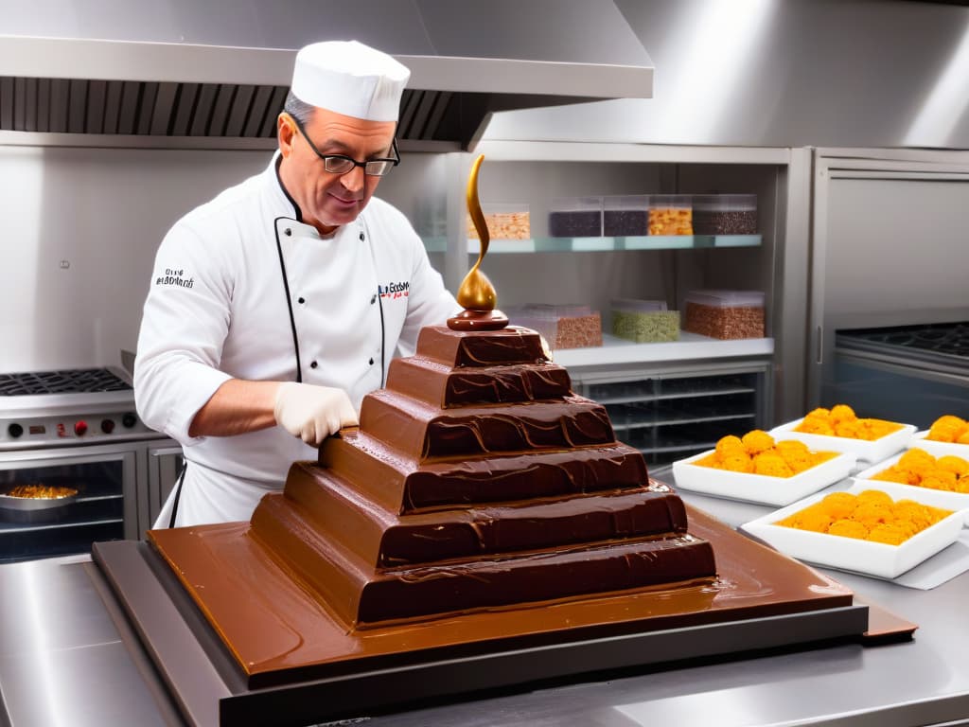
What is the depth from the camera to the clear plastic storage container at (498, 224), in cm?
366.4
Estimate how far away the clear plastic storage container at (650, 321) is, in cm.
402.7
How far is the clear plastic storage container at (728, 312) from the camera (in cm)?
414.1
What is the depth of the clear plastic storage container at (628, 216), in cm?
386.3
